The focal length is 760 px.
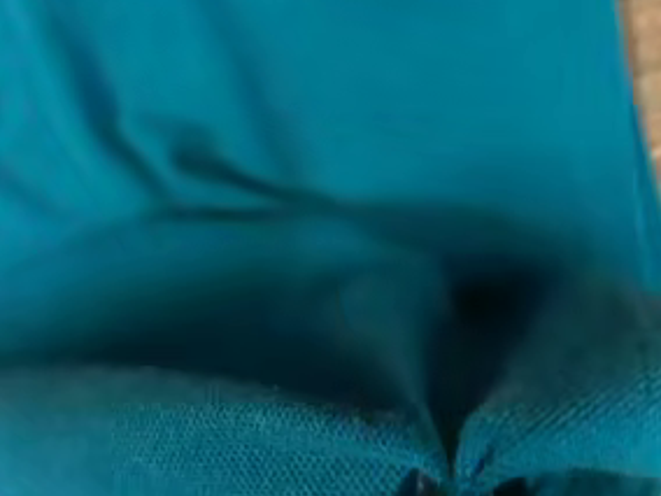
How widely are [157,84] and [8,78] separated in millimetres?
76

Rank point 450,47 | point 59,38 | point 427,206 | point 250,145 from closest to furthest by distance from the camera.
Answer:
point 450,47 < point 427,206 < point 250,145 < point 59,38

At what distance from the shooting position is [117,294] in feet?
1.20

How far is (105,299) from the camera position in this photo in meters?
0.37

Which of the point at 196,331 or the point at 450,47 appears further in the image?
the point at 196,331

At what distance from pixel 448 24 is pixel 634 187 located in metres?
0.09

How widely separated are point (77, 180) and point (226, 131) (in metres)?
0.08

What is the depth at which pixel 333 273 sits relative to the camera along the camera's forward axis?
0.31m

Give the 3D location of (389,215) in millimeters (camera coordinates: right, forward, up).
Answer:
(24, 295, 13)

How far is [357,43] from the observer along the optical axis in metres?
0.28

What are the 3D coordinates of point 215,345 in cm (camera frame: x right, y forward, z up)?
(-4.8, 34.4, -4.2)

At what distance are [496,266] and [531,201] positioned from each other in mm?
29

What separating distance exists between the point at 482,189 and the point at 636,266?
2.47 inches

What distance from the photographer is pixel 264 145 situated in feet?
1.02

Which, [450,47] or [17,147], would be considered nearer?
[450,47]

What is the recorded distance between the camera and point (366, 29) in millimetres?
280

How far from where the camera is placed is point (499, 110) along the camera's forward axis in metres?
0.27

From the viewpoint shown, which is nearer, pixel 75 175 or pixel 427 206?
pixel 427 206

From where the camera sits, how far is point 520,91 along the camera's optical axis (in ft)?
0.85

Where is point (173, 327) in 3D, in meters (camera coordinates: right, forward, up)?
(-0.067, 0.354, -0.035)

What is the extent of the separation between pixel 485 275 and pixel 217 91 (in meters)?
0.13

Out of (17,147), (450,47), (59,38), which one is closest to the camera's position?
(450,47)

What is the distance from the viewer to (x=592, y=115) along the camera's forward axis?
250 millimetres
